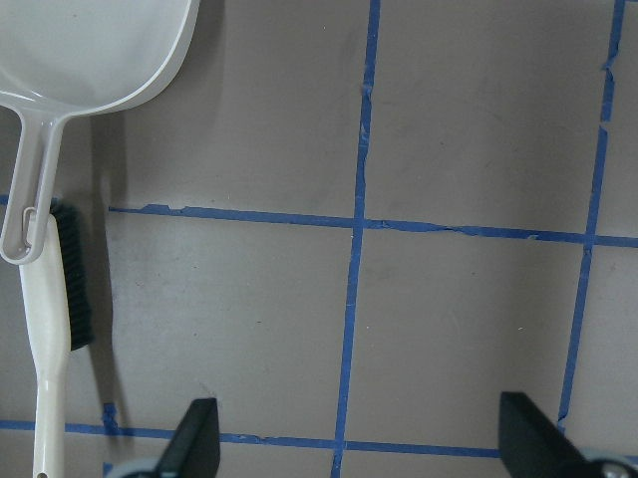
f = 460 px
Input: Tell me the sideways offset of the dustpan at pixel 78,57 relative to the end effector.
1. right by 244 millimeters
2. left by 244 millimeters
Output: 2
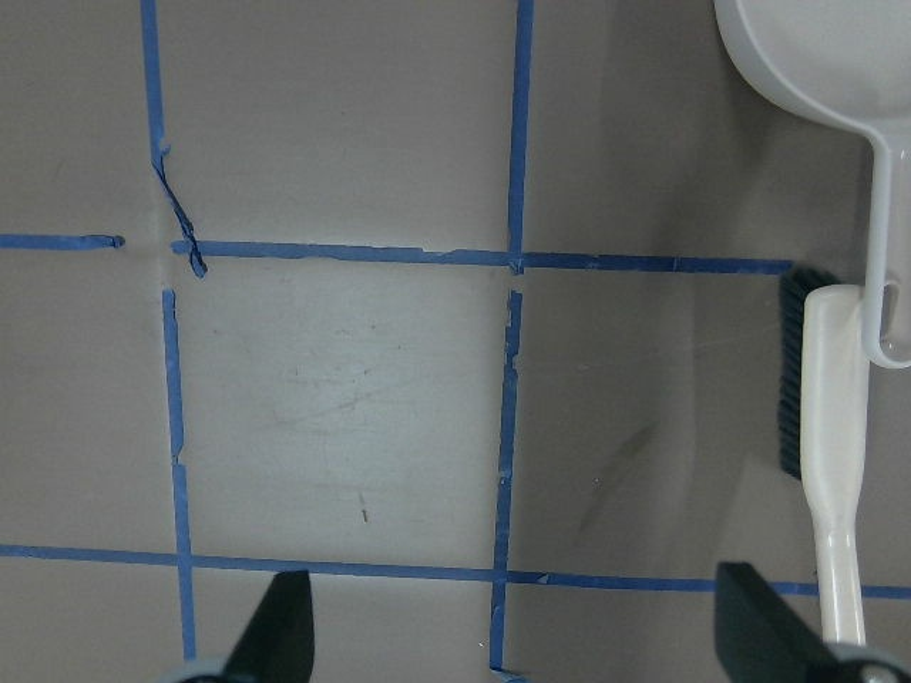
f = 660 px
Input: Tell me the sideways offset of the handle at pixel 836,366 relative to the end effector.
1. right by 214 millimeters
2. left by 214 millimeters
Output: 1
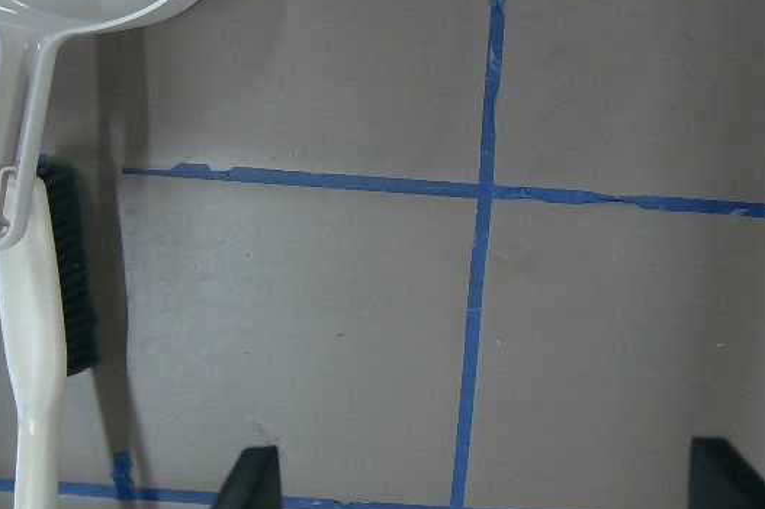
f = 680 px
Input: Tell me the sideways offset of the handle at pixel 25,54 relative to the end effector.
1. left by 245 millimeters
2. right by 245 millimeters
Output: 1
